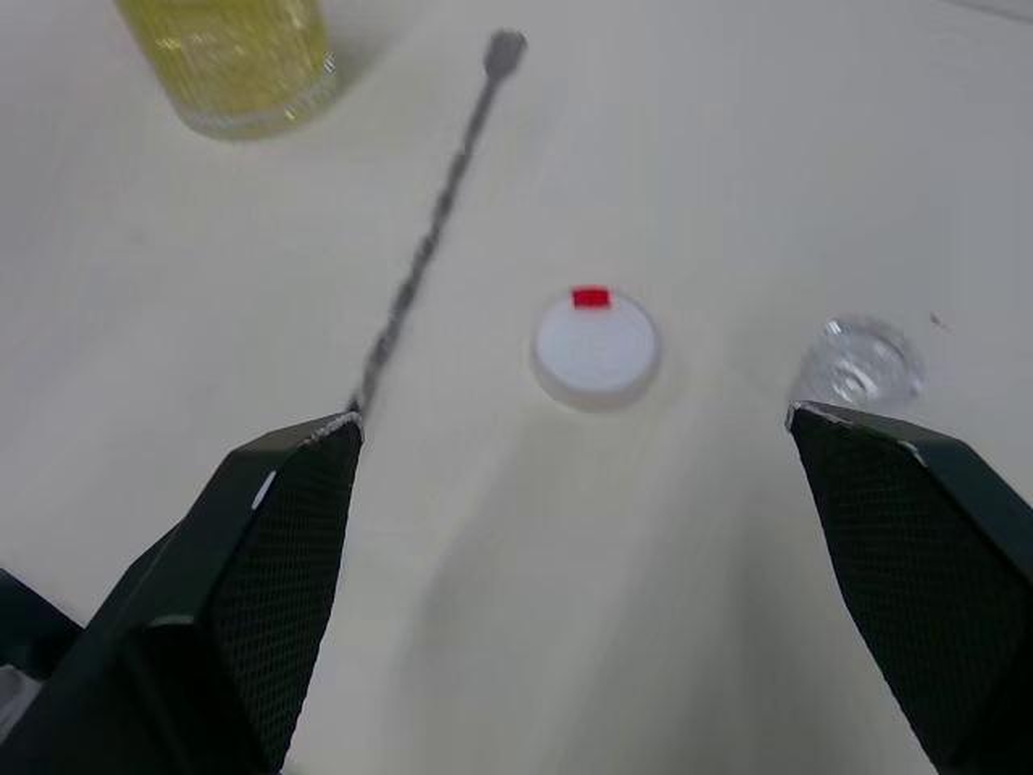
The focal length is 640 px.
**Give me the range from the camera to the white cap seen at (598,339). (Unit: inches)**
7.9 inches.

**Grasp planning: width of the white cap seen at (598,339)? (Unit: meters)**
0.040 meters.

